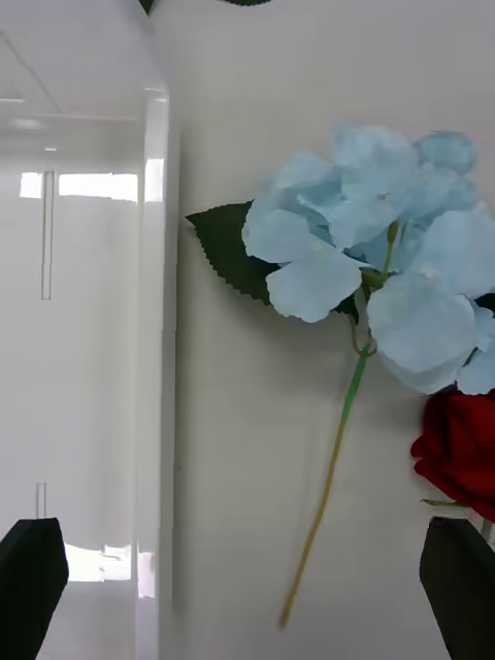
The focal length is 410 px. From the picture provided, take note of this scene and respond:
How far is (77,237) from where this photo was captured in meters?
0.238

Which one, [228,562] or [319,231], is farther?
[228,562]

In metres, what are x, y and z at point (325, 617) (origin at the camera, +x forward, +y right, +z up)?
(0.245, 0.049, -0.176)

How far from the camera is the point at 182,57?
248 millimetres

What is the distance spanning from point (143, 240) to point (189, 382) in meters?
0.087

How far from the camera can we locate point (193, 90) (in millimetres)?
248

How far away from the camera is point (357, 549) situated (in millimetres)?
247

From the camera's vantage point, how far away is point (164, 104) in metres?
0.207

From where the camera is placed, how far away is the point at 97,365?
0.234 metres

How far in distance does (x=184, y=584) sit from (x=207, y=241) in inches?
8.02

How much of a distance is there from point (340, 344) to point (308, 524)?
112mm

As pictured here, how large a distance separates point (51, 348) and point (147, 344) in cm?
7.0

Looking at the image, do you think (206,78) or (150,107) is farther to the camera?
(206,78)

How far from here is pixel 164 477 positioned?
20.7 centimetres

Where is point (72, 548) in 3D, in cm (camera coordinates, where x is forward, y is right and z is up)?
(22.7, -9.8, -12.4)

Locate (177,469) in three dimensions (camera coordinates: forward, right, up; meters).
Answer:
(0.241, -0.040, -0.083)

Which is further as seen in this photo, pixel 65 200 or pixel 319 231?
pixel 65 200

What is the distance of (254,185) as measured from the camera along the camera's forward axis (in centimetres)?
24.9

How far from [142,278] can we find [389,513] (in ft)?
0.668

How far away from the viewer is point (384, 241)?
185mm

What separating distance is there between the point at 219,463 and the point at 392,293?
0.470ft
